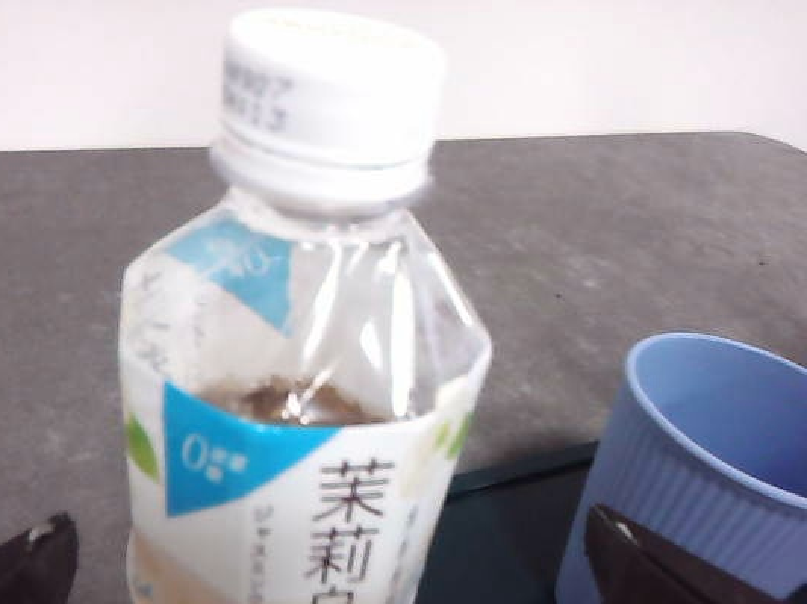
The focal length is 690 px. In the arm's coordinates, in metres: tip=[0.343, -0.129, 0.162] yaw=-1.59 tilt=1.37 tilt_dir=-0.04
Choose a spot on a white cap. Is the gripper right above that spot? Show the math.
White cap: at (330, 94)
Going straight down, the gripper lands at: (339, 529)
Offset right in the picture ≈ -0.008 m
Offset up in the picture ≈ 0.000 m
Picture right, in the arm's axes = (cos(yaw), sin(yaw)) = (cos(-1.59), sin(-1.59)) = (-0.019, -1.000)
Picture up, in the arm's axes = (-sin(yaw), cos(yaw)) = (1.000, -0.019)
Move = offset right · picture right + offset up · picture up = -0.008 · (-0.019, -1.000) + 0.000 · (1.000, -0.019) = (0.000, 0.008) m
Goal = tip + move = (0.343, -0.129) + (0.000, 0.008) = (0.343, -0.121) m
Distance to move = √(0.000² + 0.008²) = 0.008 m
Lined up (within 0.02 m)? 0.008 < 0.02, so yes
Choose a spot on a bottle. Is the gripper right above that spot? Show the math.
Bottle: at (308, 347)
Going straight down, the gripper lands at: (339, 529)
Offset right in the picture ≈ -0.009 m
Offset up in the picture ≈ -0.005 m (measured in the arm's xy plane; from this camera angle, the point appears above the landing spot)
Picture right, in the arm's axes = (cos(yaw), sin(yaw)) = (cos(-1.59), sin(-1.59)) = (-0.019, -1.000)
Picture up, in the arm's axes = (-sin(yaw), cos(yaw)) = (1.000, -0.019)
Move = offset right · picture right + offset up · picture up = -0.009 · (-0.019, -1.000) + (-0.005) · (1.000, -0.019) = (-0.005, 0.009) m
Goal = tip + move = (0.343, -0.129) + (-0.005, 0.009) = (0.338, -0.120) m
Distance to move = √((-0.005)² + 0.009²) = 0.010 m
Lined up (within 0.02 m)? 0.010 < 0.02, so yes
